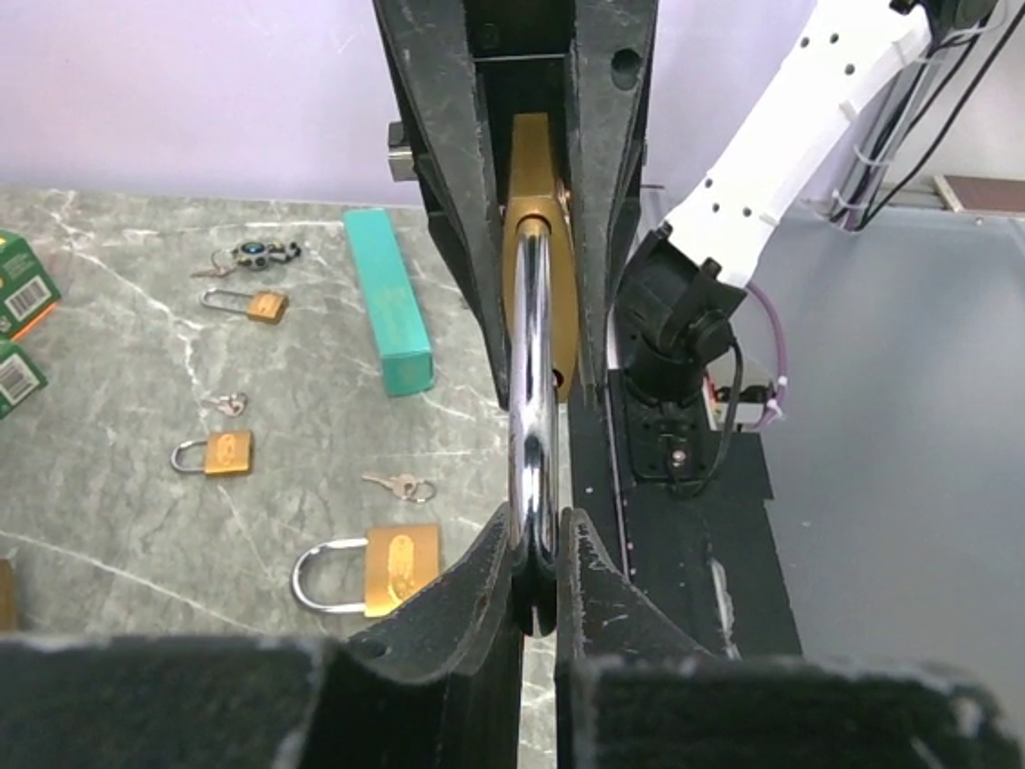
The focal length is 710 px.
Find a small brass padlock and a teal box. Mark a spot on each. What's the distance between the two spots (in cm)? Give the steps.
Small brass padlock: pixel (266, 306), depth: about 62.0 cm
Teal box: pixel (391, 303), depth: about 58.3 cm
Difference across the image: about 12.0 cm
Depth difference = 62.0 - 58.3 = 3.7 cm
Distance = sqrt(difference across the image^2 + depth difference^2) = sqrt(12.0^2 + 3.7^2) = 12.6 cm
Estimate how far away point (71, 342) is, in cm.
58.5
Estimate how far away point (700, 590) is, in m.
0.51
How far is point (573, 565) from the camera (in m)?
0.11
